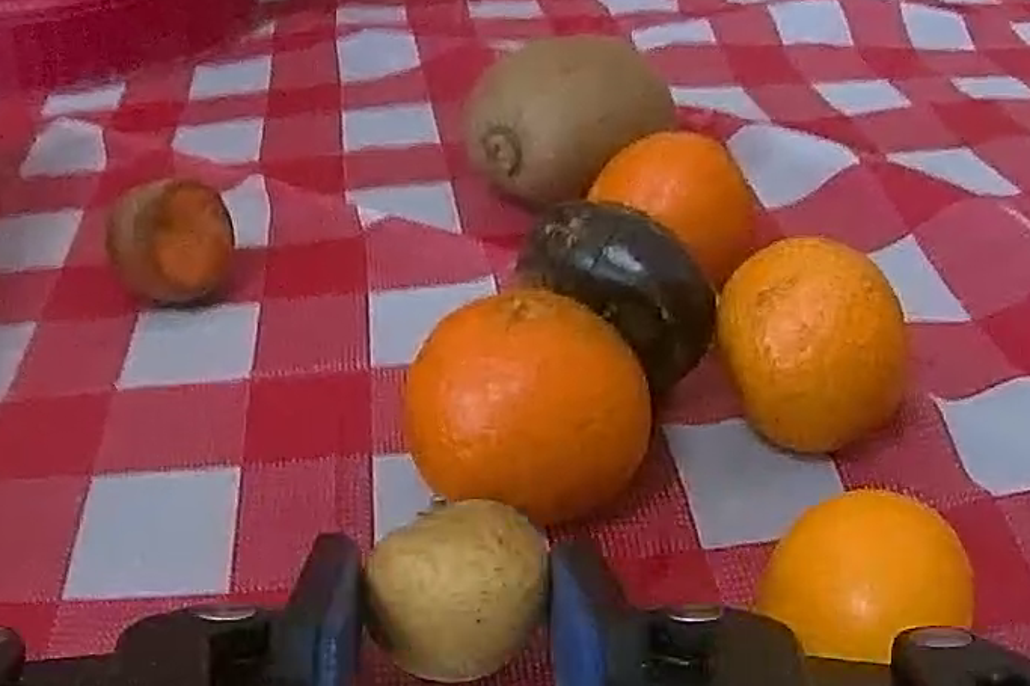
Q: In this photo, which edge of the small brown fruit at pixel (x=175, y=240) faces toward the kiwi at pixel (x=567, y=113): right or left?
A: right
Q: Suppose you tipped the photo onto its side so its top edge faced right. Which of the small brown fruit at pixel (x=175, y=240) or the kiwi at pixel (x=567, y=113) would sit nearer the right edge?
A: the kiwi
Q: Which direction should a lid resting on the small brown fruit at pixel (x=175, y=240) be shifted in the image to cover the kiwi at pixel (x=567, y=113) instead, right or left?
A: right
